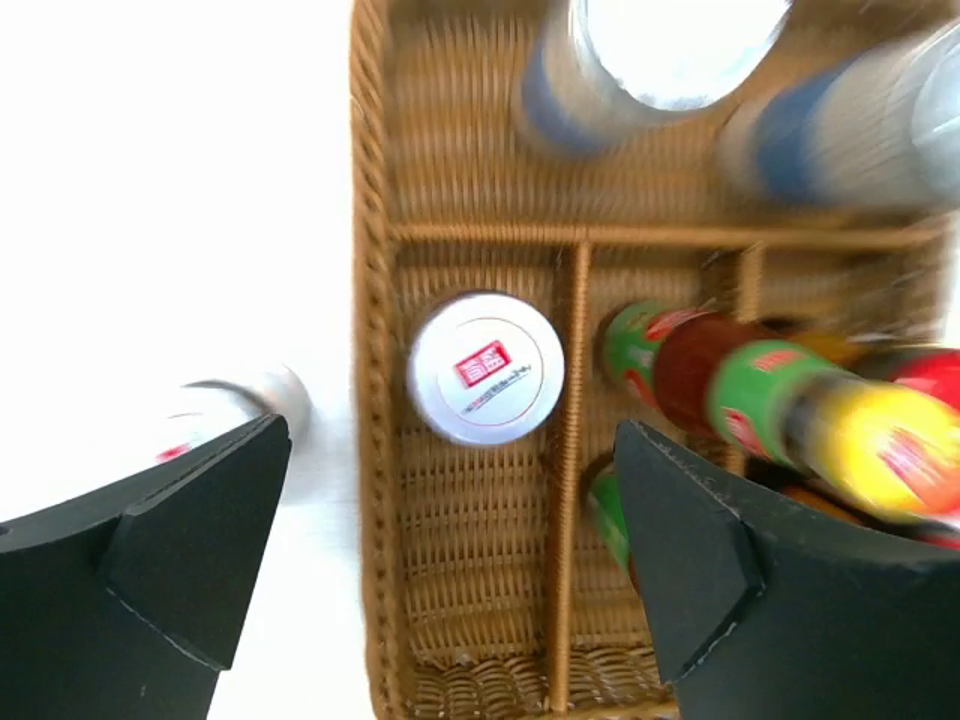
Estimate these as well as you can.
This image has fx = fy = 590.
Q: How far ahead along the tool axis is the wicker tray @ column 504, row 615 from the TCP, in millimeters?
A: Looks like 29 millimeters.
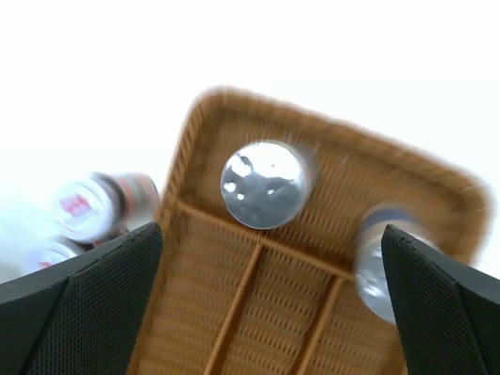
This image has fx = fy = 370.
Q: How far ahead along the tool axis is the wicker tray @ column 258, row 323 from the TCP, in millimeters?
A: Looks like 69 millimeters.
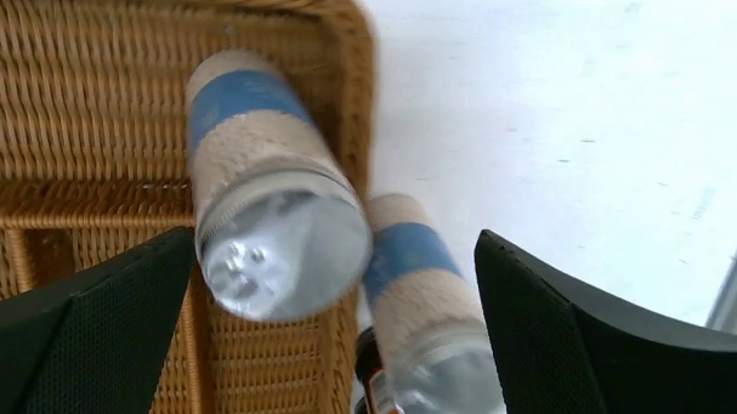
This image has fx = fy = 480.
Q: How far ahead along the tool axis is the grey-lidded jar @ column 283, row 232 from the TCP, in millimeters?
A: Looks like 8 millimeters.
